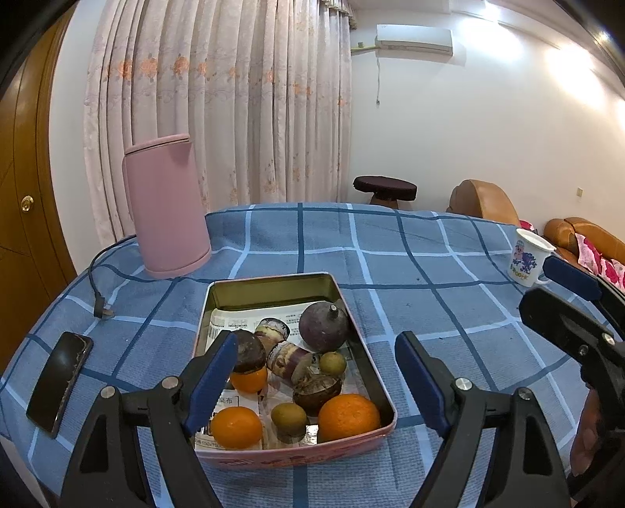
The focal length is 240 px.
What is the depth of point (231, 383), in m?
0.20
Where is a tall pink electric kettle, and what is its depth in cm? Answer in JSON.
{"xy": [159, 172], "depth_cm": 27.5}
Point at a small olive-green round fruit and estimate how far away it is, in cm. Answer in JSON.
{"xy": [333, 364], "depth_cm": 20.1}
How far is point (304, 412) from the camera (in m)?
0.16
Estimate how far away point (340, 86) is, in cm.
185.3
